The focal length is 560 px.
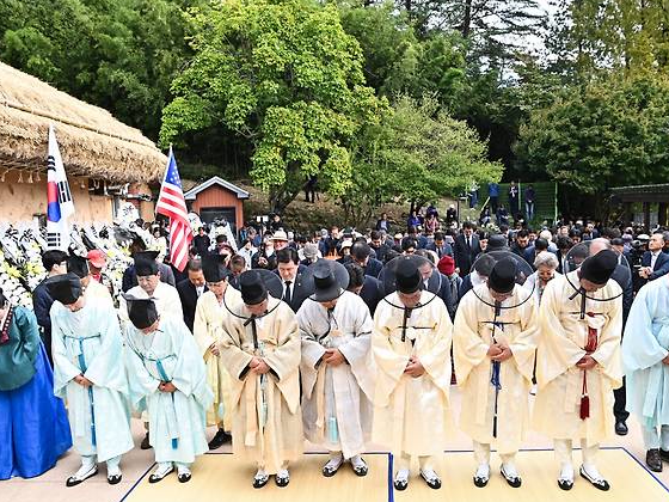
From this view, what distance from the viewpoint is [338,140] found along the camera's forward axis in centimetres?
2291

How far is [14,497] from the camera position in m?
5.25

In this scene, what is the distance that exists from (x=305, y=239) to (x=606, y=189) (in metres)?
17.8

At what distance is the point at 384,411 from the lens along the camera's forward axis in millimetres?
5164

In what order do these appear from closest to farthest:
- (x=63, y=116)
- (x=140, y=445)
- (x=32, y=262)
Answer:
1. (x=140, y=445)
2. (x=32, y=262)
3. (x=63, y=116)

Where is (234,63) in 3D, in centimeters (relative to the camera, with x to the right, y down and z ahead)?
(-385, -723, 2177)

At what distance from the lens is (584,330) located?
4.95 metres

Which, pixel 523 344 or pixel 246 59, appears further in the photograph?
pixel 246 59

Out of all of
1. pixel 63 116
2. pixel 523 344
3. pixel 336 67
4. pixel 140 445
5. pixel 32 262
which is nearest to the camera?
pixel 523 344

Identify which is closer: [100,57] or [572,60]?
[100,57]

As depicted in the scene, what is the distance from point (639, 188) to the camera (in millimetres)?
17550

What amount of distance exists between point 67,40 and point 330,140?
45.9ft

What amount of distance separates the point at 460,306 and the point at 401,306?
1.84 feet

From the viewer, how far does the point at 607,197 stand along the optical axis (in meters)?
26.4

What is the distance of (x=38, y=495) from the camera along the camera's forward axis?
17.3ft

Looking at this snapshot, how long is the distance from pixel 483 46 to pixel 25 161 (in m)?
34.2

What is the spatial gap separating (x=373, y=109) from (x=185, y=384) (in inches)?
754

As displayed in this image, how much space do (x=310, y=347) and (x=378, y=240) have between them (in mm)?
6014

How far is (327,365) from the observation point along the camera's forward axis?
17.3 ft

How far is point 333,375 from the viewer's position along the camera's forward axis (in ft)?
17.3

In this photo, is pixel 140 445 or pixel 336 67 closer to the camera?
pixel 140 445

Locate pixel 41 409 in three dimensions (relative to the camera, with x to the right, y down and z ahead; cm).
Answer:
(-298, 161, 577)

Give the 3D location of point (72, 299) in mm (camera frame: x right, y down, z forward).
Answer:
(-2466, 455, 5328)
